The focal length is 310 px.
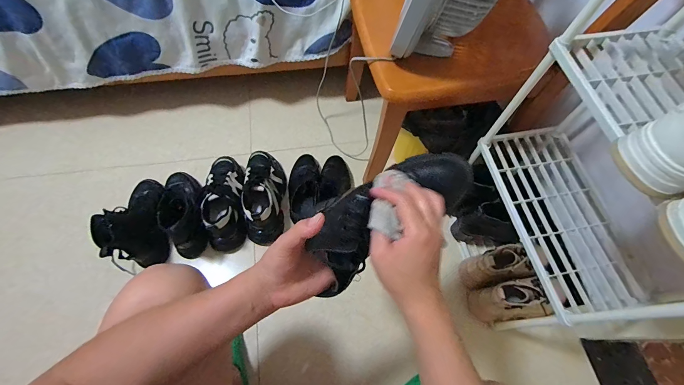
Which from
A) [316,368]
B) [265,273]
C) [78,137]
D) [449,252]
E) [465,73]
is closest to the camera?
[265,273]

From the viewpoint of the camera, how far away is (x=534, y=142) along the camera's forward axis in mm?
713

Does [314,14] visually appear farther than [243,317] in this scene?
Yes

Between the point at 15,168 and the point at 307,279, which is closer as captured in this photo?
the point at 307,279

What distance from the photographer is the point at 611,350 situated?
771mm

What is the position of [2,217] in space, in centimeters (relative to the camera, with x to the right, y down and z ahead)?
(-101.0, 7.5, 91.1)

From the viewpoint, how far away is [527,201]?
25.44 inches

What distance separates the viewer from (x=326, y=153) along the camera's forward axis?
0.963m

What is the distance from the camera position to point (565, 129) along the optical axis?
73.1 centimetres

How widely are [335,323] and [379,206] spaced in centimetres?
54.6

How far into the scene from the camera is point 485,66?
55.9 centimetres

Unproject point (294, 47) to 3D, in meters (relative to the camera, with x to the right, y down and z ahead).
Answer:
(-0.137, -0.416, 0.876)

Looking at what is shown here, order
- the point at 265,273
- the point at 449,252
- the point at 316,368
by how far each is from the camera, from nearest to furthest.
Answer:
the point at 265,273
the point at 316,368
the point at 449,252

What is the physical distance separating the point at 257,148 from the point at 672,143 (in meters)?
0.894

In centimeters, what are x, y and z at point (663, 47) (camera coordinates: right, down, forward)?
(50.2, -22.7, 47.7)

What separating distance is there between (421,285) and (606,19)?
1.859 ft

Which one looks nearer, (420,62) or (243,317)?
(243,317)

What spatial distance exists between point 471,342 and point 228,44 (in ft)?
3.368

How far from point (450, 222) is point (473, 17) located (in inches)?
20.78

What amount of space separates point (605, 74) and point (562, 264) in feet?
1.141

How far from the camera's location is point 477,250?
34.00 inches

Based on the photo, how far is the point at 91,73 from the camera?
850mm

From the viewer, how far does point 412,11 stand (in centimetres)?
45.8
